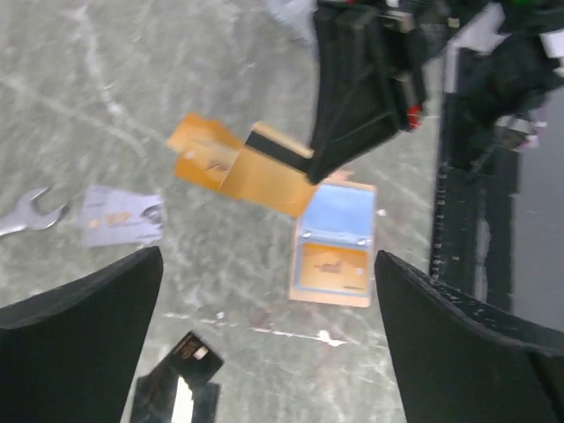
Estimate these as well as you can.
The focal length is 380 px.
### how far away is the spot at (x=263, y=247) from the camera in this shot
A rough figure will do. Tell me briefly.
Along the camera's viewing axis, the spot at (x=263, y=247) is 18 inches out.

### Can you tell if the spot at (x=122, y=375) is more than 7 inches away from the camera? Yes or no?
No

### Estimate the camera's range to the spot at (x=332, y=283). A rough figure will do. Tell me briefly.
The spot at (x=332, y=283) is at a depth of 18 inches.

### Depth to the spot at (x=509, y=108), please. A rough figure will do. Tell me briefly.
The z-distance from the camera to the spot at (x=509, y=108) is 19 inches.

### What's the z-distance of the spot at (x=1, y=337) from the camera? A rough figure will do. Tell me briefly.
The spot at (x=1, y=337) is at a depth of 3 inches.

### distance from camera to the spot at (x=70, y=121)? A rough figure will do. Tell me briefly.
Along the camera's viewing axis, the spot at (x=70, y=121) is 18 inches out.

